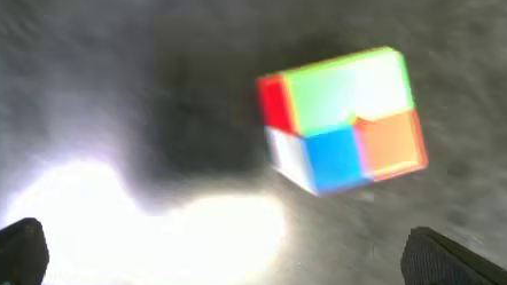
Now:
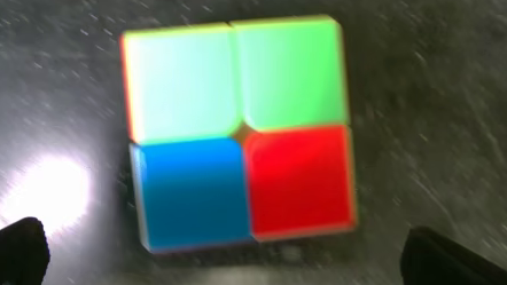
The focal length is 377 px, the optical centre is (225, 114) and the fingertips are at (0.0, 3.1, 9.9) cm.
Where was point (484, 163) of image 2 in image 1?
[483, 117]
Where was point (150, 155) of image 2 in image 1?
[311, 142]
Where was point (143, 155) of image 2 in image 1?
[305, 142]
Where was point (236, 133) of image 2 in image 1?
[353, 122]
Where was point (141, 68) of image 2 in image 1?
[300, 93]
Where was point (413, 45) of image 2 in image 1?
[429, 47]
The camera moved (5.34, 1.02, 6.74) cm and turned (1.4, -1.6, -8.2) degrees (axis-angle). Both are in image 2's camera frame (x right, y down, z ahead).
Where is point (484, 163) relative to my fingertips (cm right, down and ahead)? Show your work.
Same point in image 1: (483, 117)
Lens distortion: small, but the point shifts too little to triangulate reliably
Estimated depth ~ 14.3 cm
Right of the camera ~ 10.0 cm
Down from the camera ~ 1.9 cm
Offset = (right, down, depth) - fingertips = (10.0, 1.9, 14.3) - (0.0, 3.1, 9.9) = (10.0, -1.2, 4.4) cm
Would closing now pinch that exact spot? no
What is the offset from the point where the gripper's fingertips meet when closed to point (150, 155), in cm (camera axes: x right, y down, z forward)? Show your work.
Same point in image 1: (311, 142)
Lens distortion: small
Corrected for the turn = (311, 142) rotated by (-1.4, 1.6, 8.2) degrees = (317, 164)
Disparity in x = 317 - 150 = 167 px
Pixels from centre = 317 - 225 = 92 px
Depth = (focal length * move right - pixels from centre * move ahead) / disparity = (377 * 5.34 - 92 * 6.74) / 167 = (2013.18 - 620.08) / 167 = 1393.1 / 167 = 8.3 cm
Right of the camera = (x - centre x) * depth / focal length = (150 - 225) * 8.3 / 377 = -1.7 cm
Down from the camera = (y - centre y) * depth / focal length = (155 - 114) * 8.3 / 377 = 0.9 cm
Offset = (right, down, depth) - fingertips = (-1.7, 0.9, 8.3) - (0.0, 3.1, 9.9) = (-1.7, -2.2, -1.6) cm
Would closing now pinch that exact spot? no
